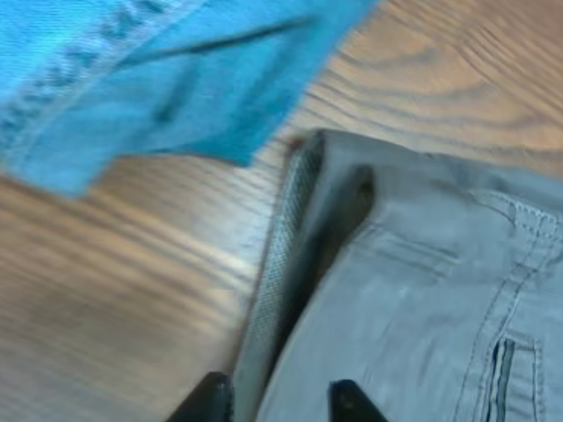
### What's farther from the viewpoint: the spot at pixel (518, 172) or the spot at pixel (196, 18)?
The spot at pixel (518, 172) is further.

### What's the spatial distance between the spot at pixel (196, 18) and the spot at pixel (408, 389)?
About 17.3 centimeters.

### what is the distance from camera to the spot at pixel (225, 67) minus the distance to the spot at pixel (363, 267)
Just about -3.1 centimeters.

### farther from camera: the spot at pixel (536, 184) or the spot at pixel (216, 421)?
The spot at pixel (536, 184), by depth.

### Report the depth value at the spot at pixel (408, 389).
The spot at pixel (408, 389) sits about 21.6 centimeters away.

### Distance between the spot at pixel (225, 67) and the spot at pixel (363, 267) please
Just about 9.8 centimeters.

